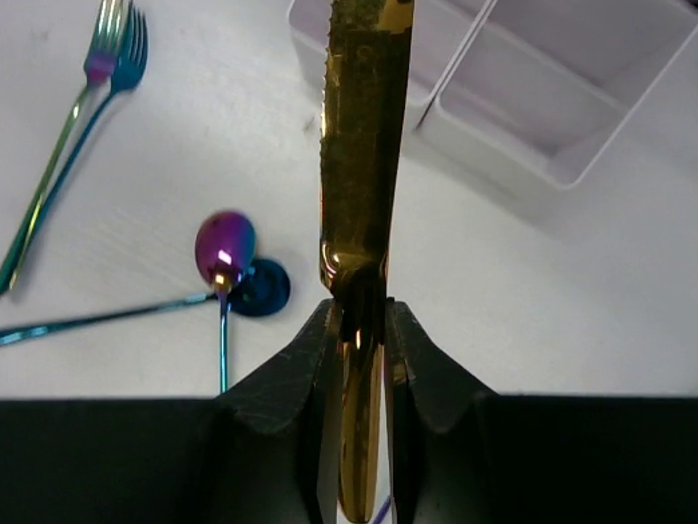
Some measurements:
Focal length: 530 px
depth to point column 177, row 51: 355 mm
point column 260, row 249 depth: 357 mm
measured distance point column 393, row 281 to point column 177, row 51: 216 mm
